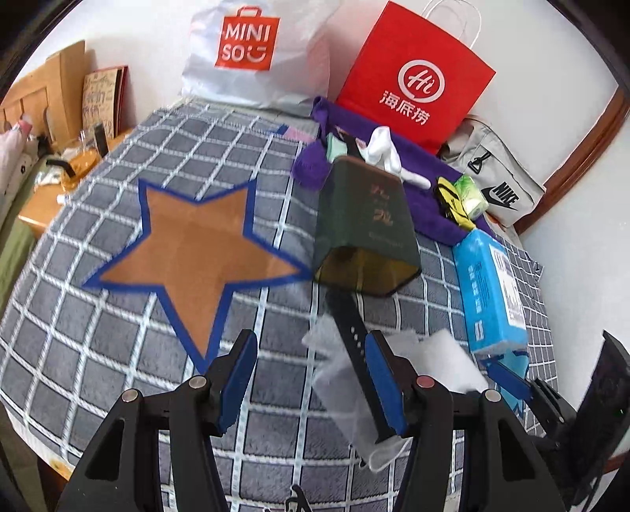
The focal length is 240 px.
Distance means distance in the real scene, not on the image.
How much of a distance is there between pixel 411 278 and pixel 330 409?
12.4cm

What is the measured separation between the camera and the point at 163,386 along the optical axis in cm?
13.0

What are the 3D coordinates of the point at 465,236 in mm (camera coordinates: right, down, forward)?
(218, -52, 290)

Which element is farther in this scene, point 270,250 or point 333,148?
point 333,148

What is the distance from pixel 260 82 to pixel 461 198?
392 millimetres

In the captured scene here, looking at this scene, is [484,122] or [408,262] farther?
[484,122]

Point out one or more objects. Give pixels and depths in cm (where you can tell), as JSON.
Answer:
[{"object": "black strap", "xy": [351, 327], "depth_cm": 19.0}, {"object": "orange star", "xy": [189, 252], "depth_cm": 18.1}, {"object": "white bag", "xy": [256, 55]}, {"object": "white mesh pouch", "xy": [339, 378]}, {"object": "dark box", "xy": [366, 229], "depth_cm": 17.5}, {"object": "bed", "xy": [99, 315]}]

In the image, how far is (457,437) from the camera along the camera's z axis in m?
0.18

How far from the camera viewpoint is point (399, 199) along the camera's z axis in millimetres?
212

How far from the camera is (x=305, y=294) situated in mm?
202

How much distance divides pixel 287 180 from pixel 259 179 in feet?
0.10

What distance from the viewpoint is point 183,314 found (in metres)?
0.16

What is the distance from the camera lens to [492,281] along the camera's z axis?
230 millimetres

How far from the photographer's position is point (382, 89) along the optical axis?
316mm

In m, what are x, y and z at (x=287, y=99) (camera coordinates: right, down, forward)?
(-0.038, -0.271, 0.305)

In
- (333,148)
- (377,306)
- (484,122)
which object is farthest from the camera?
(484,122)

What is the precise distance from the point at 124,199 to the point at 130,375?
162 mm

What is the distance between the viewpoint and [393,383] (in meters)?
0.07
